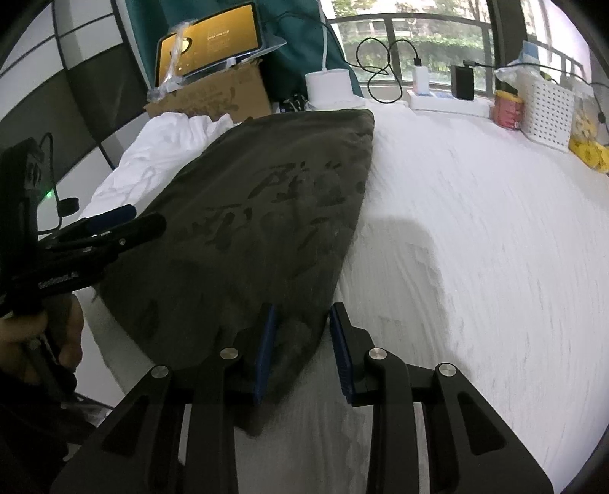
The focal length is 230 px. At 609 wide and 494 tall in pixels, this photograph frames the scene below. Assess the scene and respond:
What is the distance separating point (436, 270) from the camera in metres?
0.130

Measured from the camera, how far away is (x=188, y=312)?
0.129 metres

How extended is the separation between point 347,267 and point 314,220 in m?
0.040

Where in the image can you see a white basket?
(548, 110)

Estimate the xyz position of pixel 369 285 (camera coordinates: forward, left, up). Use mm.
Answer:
(136, -41, -23)

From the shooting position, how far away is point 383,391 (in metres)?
0.058

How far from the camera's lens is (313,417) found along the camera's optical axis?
3.66 inches

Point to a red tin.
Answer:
(508, 110)

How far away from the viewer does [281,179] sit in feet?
0.677

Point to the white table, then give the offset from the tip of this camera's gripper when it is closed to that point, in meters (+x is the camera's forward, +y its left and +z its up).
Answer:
[476,228], offset (0.013, -0.132, 0.052)

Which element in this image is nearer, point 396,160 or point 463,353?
point 463,353

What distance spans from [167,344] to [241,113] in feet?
1.465

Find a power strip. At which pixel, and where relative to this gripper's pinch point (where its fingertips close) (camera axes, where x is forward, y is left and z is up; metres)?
[445, 101], offset (0.171, -0.259, 0.302)

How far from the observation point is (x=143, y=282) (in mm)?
151

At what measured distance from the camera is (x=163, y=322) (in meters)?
0.127

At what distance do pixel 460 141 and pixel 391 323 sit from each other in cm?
26.9

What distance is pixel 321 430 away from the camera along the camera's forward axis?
0.087 meters

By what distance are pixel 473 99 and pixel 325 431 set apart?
515 mm

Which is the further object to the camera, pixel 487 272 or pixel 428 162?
pixel 428 162

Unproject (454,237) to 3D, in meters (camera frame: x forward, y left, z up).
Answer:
(0.143, -0.110, 0.008)

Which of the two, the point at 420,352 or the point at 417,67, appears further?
the point at 417,67
